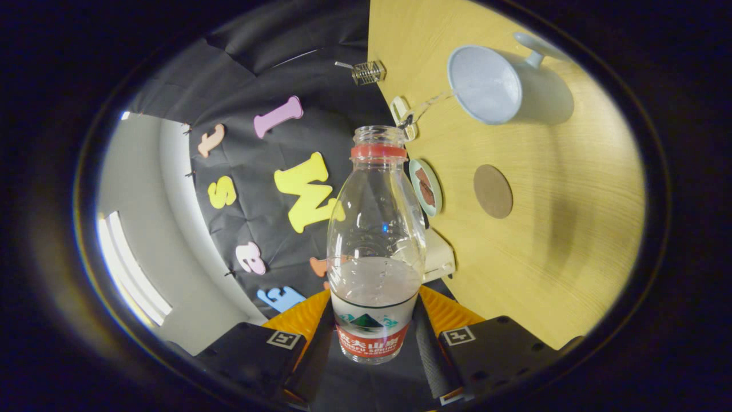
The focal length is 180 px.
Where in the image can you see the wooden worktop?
[572,257]

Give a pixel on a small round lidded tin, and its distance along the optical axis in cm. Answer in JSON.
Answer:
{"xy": [425, 187], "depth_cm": 54.3}

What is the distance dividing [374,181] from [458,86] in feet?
0.465

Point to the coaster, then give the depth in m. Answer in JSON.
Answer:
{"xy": [493, 191], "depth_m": 0.261}

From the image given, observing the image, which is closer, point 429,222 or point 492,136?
point 492,136

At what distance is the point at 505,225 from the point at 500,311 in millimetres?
262

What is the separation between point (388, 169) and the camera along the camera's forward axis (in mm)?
95

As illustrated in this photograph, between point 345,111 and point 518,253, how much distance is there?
0.876 m

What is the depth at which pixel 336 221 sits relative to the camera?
0.319 feet

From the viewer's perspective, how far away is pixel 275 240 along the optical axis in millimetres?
838

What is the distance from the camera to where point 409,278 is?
3.69 inches

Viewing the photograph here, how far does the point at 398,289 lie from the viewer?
91 mm

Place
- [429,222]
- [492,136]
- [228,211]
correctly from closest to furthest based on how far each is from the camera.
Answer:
[492,136] → [429,222] → [228,211]

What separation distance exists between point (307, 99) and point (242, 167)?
522 millimetres

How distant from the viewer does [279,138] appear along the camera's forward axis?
2.457 feet

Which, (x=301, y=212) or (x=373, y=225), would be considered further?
(x=301, y=212)

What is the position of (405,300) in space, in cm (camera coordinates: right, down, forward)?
(2.0, 6.1, 9.3)

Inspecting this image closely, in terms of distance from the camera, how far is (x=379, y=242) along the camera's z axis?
9.0 cm

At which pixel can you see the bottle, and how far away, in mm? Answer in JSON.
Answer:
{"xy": [375, 252], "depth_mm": 89}

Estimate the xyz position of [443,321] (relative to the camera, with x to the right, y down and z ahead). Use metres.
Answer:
(0.041, 0.074, 0.080)

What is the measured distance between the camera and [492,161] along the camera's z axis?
23.3 cm

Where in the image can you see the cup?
[486, 86]
